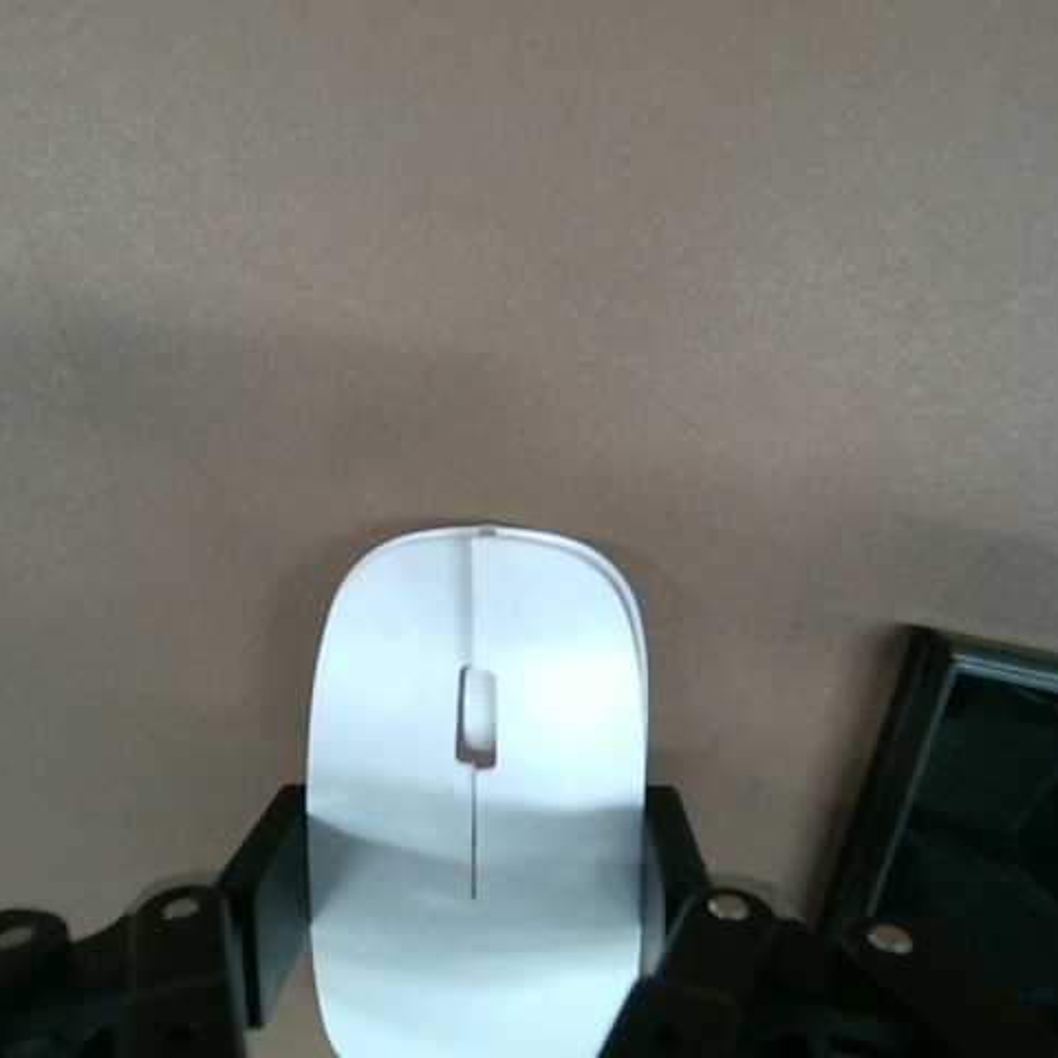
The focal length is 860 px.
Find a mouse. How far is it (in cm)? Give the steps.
Location: (477, 765)
Edges: (307, 791), (644, 791)
Span in the image = 644 - 307 = 337 px
Actual span ≈ 5.5 cm
Depth = focal length * actual span / span in the image = 860 * 5.5 / 337 = 14.0 cm
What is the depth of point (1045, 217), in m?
0.143
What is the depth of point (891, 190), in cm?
14.3
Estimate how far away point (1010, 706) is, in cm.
14.7
